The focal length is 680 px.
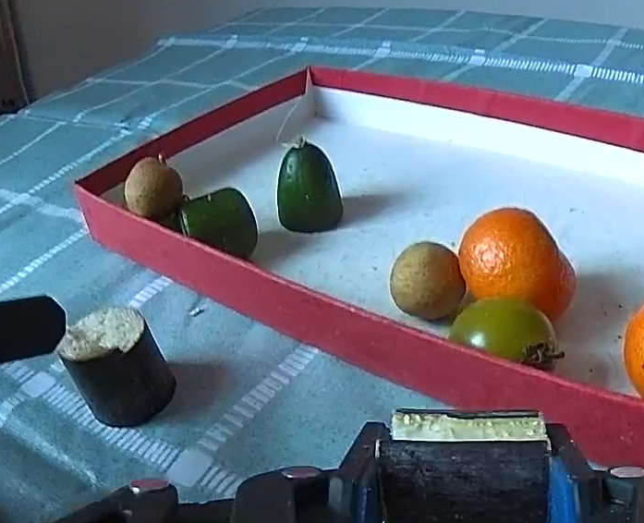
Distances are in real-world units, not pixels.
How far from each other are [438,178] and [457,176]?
0.010 meters

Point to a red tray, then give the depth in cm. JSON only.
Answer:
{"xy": [379, 339], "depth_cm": 21.9}

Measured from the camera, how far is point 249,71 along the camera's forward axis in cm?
58.9

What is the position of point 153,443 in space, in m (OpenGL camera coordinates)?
(-0.059, -0.061, -0.226)

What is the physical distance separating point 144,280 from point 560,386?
205mm

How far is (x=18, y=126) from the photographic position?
1.867ft

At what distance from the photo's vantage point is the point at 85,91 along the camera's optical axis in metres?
0.630

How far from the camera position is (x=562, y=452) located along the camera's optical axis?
0.111 metres

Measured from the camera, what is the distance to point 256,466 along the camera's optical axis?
0.688 feet

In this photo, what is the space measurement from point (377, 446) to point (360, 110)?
0.333m

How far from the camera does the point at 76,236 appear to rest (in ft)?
1.218

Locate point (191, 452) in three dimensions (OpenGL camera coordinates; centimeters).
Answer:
(-4.4, -6.2, -21.9)

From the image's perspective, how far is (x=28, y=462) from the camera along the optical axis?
22.6 cm

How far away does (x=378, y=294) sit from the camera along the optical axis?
0.278 metres

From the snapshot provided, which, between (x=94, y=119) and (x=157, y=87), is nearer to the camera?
(x=94, y=119)

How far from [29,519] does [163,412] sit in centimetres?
6.3

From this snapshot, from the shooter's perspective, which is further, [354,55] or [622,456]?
[354,55]

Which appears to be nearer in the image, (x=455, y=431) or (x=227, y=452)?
(x=455, y=431)
